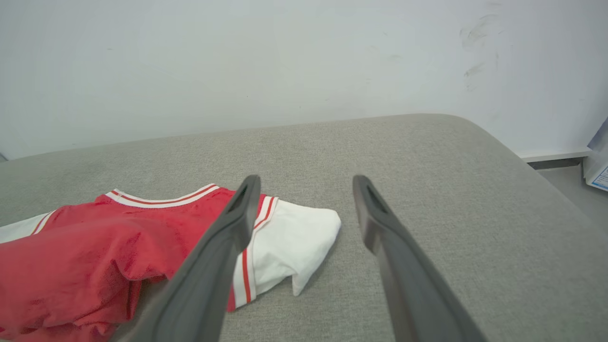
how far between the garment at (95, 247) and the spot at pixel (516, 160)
roughly 51.1 centimetres
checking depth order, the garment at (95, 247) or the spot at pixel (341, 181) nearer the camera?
the garment at (95, 247)
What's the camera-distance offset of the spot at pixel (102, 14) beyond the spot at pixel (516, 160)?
roughly 13.3 centimetres
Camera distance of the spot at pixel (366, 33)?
roughly 50.5 centimetres
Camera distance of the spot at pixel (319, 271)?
roughly 21.8 centimetres
